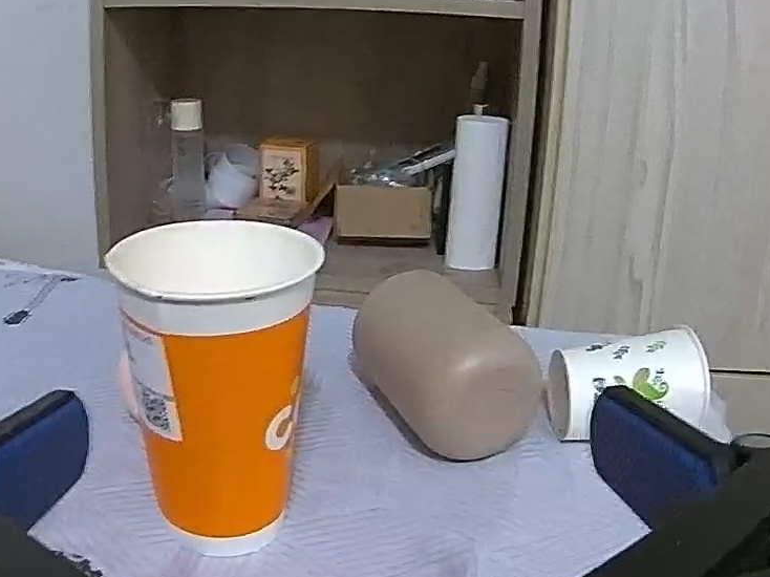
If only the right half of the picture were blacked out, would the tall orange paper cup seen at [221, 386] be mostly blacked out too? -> no
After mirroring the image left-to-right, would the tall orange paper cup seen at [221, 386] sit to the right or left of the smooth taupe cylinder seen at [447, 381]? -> right
